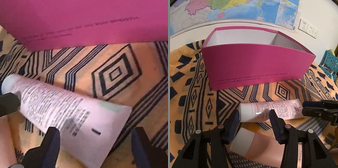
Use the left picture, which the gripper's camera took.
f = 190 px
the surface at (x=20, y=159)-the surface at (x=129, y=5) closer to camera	The surface at (x=129, y=5)
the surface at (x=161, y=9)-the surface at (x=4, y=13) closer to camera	The surface at (x=161, y=9)
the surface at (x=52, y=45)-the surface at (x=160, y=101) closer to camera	The surface at (x=160, y=101)
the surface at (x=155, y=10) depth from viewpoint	13.1 cm
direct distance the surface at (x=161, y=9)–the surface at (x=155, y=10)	0.6 cm
